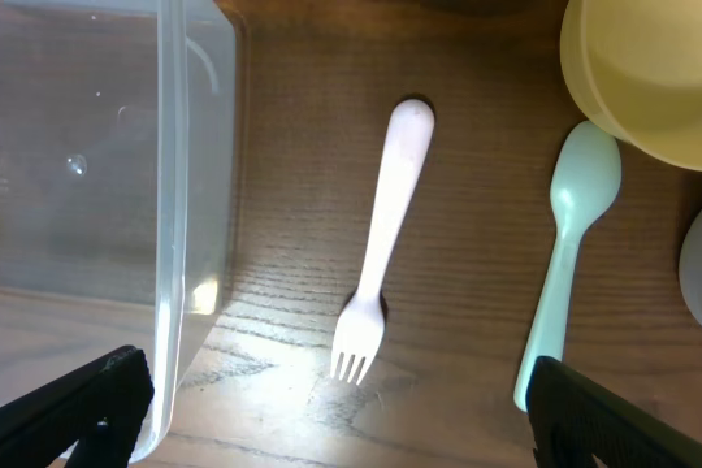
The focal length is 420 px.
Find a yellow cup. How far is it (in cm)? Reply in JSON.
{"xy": [655, 53], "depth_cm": 19.9}
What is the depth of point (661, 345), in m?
0.23
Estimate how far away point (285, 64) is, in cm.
21.0
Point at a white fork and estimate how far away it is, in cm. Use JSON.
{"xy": [358, 336], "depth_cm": 22.8}
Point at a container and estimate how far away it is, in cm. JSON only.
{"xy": [78, 89], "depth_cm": 21.9}
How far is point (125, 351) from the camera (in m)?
0.09
